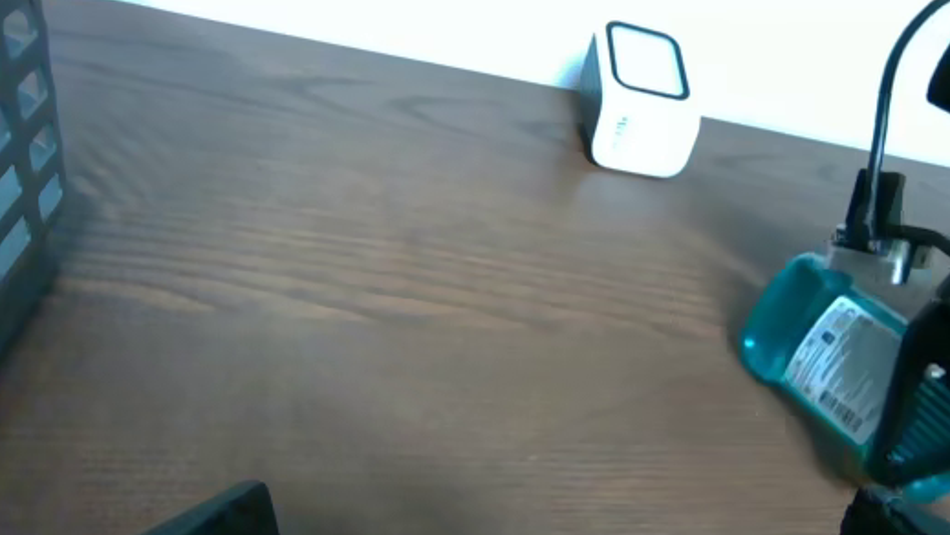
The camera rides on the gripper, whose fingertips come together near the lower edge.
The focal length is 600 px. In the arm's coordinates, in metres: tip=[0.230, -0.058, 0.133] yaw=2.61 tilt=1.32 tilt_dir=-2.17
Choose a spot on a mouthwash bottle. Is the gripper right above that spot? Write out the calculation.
Mouthwash bottle: at (820, 334)
Spot straight below the gripper: below the image
Gap right in the image ≈ 0.172 m
Gap up in the image ≈ 0.180 m
Image right, in the arm's axes = (cos(yaw), sin(yaw)) = (cos(2.61), sin(2.61)) = (-0.862, 0.507)
Image up, in the arm's axes = (-sin(yaw), cos(yaw)) = (-0.507, -0.862)
Move = gap right × image right + gap up × image up = 0.172 × (-0.862, 0.507) + 0.180 × (-0.507, -0.862) = (-0.240, -0.068) m
Goal = tip + move = (0.230, -0.058) + (-0.240, -0.068) = (-0.010, -0.126) m
Length of the move = √((-0.240)² + (-0.068)²) = 0.249 m
Lined up (within 0.02 m)? 0.249 ≥ 0.02, so no
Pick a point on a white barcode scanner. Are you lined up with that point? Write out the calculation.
White barcode scanner: at (643, 120)
Spot straight below the gripper: below the image
Gap right in the image ≈ 0.097 m
Gap up in the image ≈ 0.406 m
Image right, in the arm's axes = (cos(yaw), sin(yaw)) = (cos(2.61), sin(2.61)) = (-0.862, 0.507)
Image up, in the arm's axes = (-sin(yaw), cos(yaw)) = (-0.507, -0.862)
Move = gap right × image right + gap up × image up = 0.097 × (-0.862, 0.507) + 0.406 × (-0.507, -0.862) = (-0.289, -0.301) m
Goal = tip + move = (0.230, -0.058) + (-0.289, -0.301) = (-0.059, -0.359) m
Length of the move = √((-0.289)² + (-0.301)²) = 0.417 m
Lined up (within 0.02 m)? 0.417 ≥ 0.02, so no
